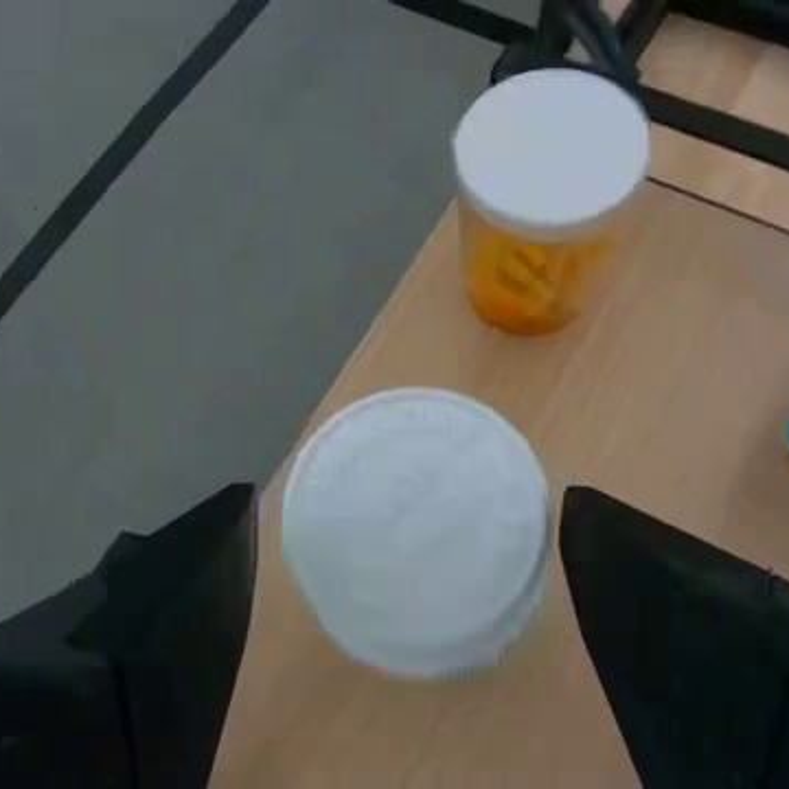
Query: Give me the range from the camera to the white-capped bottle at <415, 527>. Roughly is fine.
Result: 11cm
